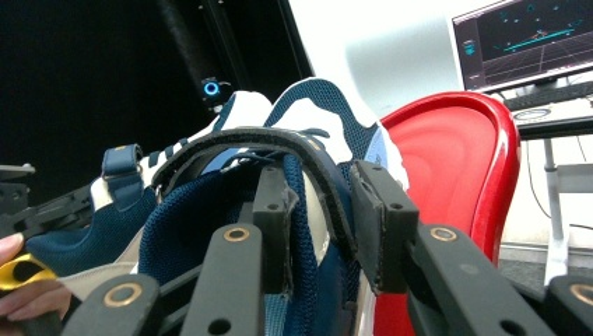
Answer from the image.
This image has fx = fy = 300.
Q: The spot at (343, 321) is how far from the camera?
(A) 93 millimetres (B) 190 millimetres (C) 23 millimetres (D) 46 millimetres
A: (A)
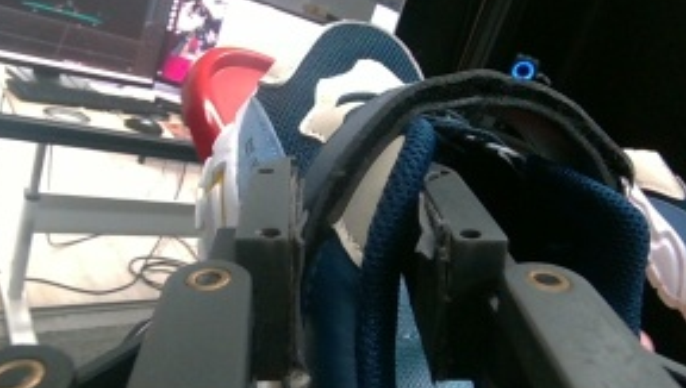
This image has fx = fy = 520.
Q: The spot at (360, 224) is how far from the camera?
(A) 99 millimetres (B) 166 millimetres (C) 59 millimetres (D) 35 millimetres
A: (A)
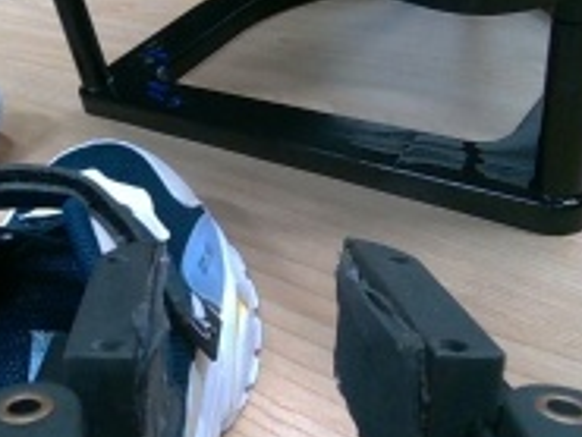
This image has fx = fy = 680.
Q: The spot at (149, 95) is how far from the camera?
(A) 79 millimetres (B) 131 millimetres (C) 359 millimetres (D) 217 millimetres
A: (C)
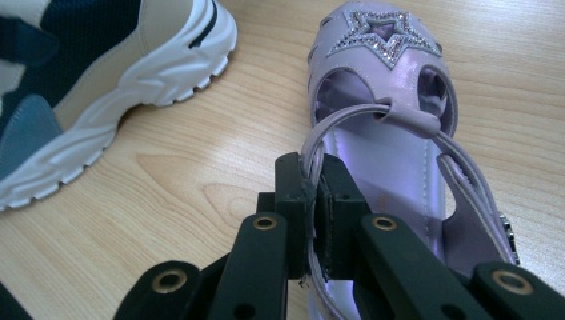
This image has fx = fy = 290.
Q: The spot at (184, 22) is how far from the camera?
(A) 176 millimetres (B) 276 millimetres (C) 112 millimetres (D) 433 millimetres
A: (A)
